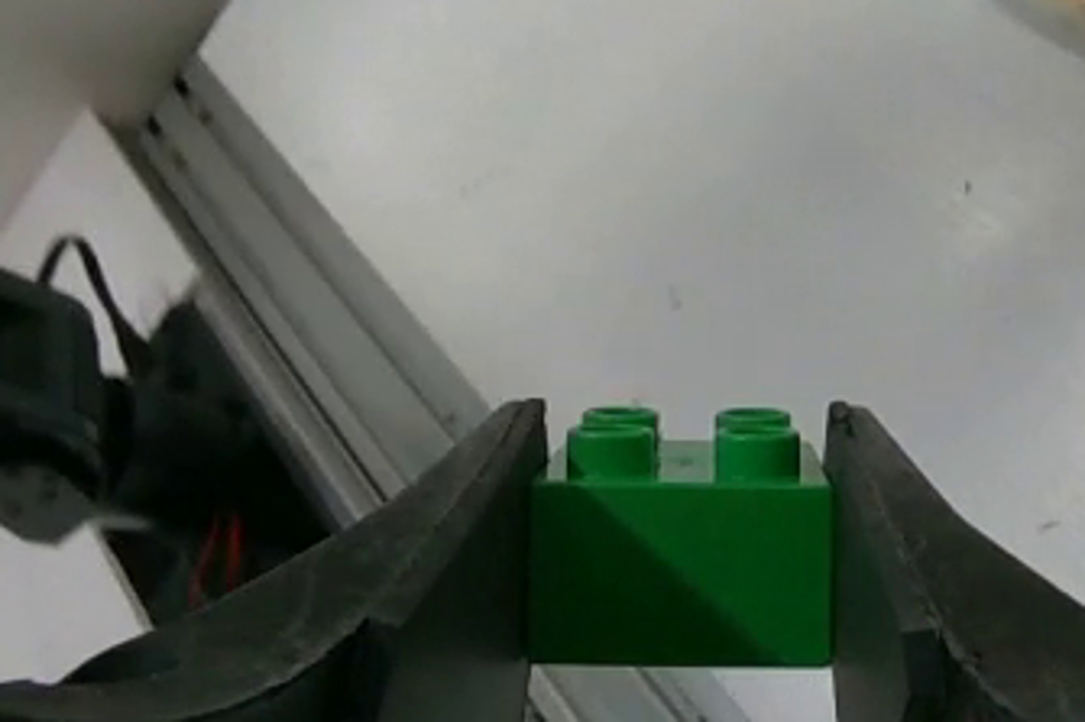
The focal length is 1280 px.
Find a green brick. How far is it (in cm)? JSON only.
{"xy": [681, 555], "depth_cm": 12.7}
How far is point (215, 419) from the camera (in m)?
0.55
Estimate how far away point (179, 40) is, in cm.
76.2
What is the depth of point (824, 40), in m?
0.46
